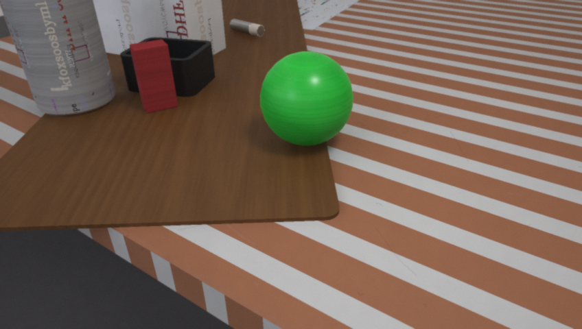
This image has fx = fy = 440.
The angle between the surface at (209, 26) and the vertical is 0°.
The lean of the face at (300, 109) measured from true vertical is 13°.
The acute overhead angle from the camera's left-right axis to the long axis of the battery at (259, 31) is 40°.
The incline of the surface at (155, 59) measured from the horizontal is 90°.
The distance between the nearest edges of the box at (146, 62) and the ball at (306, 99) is 9.3 cm.
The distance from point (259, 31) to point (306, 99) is 30.3 cm.
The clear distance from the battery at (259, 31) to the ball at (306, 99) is 23.6 cm.
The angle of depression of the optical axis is 33°.
